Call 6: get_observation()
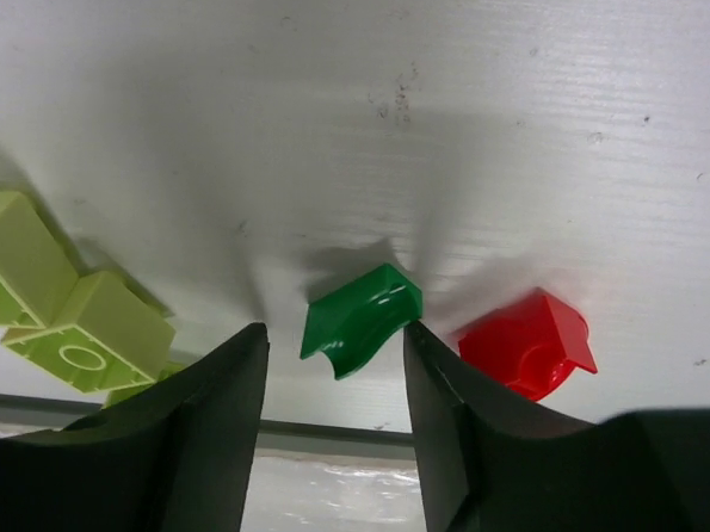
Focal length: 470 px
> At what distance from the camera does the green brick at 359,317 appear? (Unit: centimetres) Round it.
13
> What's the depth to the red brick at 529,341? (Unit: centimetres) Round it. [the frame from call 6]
13
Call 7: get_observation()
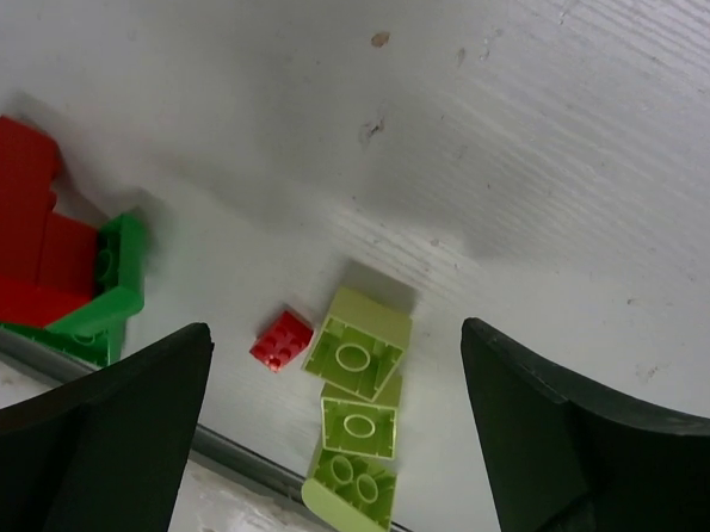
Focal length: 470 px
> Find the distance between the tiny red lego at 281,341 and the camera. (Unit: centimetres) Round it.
20
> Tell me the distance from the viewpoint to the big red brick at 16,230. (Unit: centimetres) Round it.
16
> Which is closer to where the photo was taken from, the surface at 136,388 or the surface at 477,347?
surface at 136,388
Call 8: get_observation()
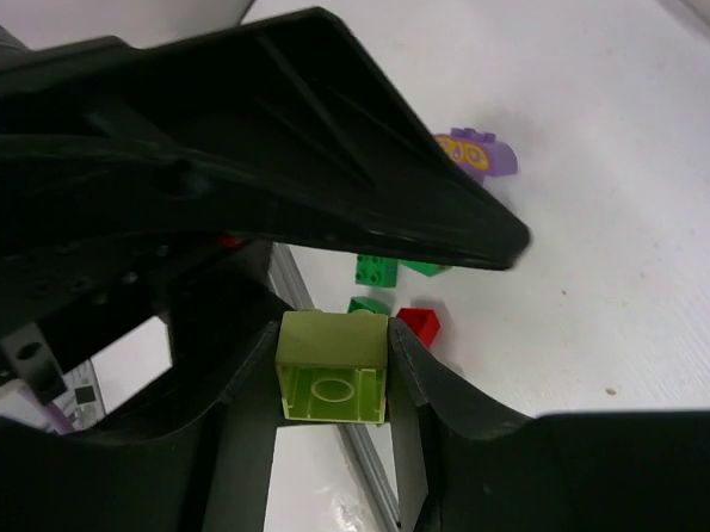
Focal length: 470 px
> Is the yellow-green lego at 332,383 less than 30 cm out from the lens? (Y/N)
Y.
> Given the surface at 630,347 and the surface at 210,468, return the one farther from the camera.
surface at 630,347
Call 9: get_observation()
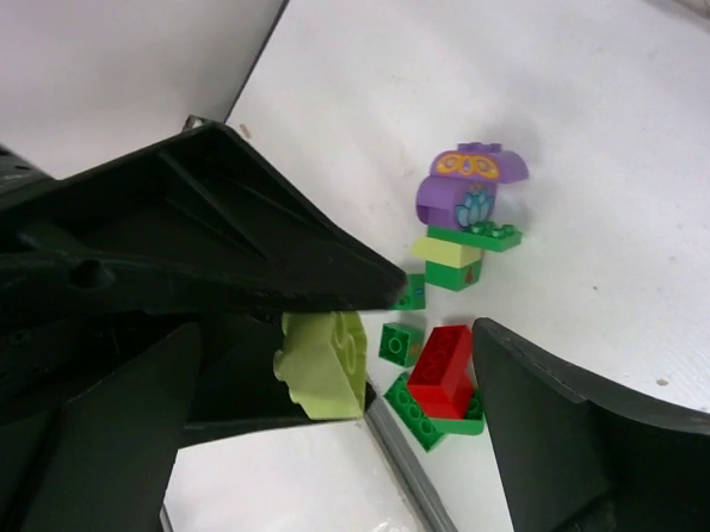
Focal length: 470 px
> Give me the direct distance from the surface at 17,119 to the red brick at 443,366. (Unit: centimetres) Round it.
58
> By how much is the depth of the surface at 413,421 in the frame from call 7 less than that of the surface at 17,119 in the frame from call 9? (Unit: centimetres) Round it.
35
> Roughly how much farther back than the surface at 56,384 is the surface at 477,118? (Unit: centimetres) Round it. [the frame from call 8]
22
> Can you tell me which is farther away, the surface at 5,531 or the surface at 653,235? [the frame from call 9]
surface at 653,235
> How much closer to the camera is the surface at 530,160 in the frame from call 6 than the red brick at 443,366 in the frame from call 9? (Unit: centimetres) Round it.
25
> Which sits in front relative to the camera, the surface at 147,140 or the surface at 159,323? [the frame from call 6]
surface at 147,140
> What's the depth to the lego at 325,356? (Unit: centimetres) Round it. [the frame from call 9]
14
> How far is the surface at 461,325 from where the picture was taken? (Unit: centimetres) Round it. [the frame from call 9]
38
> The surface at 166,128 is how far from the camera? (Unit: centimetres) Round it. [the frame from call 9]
69
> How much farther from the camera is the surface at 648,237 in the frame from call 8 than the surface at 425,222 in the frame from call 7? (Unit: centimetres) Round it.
13
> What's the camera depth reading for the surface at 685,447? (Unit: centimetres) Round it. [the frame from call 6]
3
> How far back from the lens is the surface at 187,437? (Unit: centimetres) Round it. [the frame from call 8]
6
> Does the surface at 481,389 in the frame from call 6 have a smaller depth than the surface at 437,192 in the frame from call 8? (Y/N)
Y.
